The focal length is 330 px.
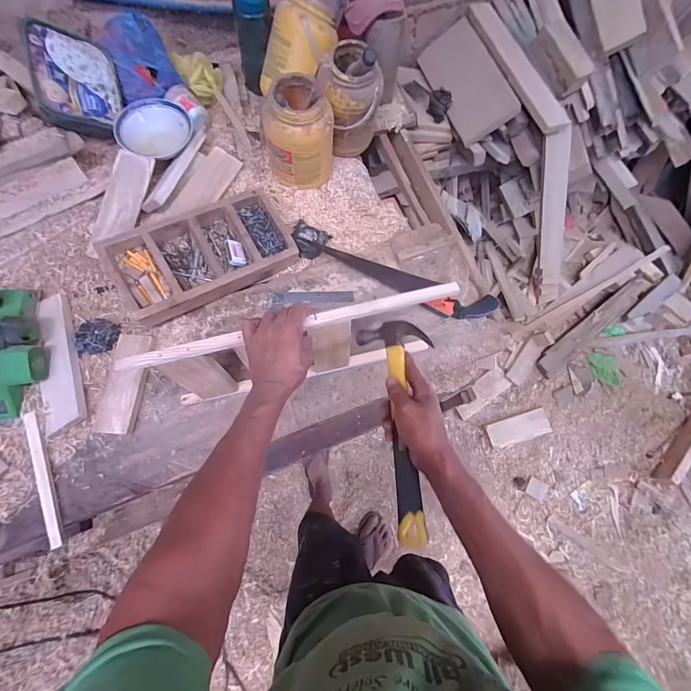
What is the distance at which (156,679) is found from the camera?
7.60 inches

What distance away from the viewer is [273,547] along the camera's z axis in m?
1.268

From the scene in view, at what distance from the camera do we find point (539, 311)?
1503mm

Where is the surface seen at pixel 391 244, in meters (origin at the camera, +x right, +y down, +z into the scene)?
(0.118, -0.261, 0.862)

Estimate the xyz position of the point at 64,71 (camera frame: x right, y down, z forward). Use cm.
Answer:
(-61.8, -60.3, 73.6)

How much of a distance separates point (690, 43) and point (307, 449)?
5.736ft

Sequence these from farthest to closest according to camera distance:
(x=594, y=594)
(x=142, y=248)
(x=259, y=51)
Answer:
1. (x=594, y=594)
2. (x=259, y=51)
3. (x=142, y=248)

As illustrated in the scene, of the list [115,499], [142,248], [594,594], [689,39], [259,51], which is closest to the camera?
[115,499]

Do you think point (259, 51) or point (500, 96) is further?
point (500, 96)

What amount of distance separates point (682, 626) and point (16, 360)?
7.479ft

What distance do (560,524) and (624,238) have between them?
1403 mm

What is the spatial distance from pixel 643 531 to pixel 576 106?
165.3 centimetres

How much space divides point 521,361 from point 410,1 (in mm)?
1364

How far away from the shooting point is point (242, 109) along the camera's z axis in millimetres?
914

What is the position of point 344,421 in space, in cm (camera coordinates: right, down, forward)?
(-0.3, 24.6, 107.9)

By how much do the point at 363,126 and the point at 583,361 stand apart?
131.9 centimetres

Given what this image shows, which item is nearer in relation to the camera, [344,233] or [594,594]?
[344,233]

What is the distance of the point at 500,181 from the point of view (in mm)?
1454

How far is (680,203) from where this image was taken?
5.151ft

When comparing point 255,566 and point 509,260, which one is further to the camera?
point 509,260

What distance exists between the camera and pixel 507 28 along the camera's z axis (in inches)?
44.95

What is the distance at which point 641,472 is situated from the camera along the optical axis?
1.451 metres

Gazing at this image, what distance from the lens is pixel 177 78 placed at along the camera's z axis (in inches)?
33.23
